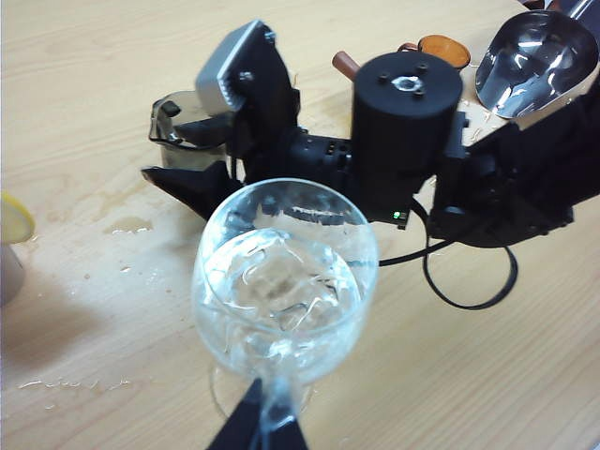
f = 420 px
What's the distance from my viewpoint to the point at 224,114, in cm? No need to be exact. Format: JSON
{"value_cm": 25}

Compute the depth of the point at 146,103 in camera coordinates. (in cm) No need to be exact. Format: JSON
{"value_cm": 45}

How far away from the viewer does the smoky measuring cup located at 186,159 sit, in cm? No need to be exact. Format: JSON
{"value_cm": 32}

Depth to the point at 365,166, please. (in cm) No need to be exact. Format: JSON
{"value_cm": 26}

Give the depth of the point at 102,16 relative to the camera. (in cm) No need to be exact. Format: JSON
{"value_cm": 52}

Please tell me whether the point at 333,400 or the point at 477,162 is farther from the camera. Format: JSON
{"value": "point at 333,400"}

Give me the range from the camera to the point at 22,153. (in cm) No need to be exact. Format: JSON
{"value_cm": 40}

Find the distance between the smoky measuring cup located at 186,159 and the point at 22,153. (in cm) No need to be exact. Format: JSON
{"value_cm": 19}

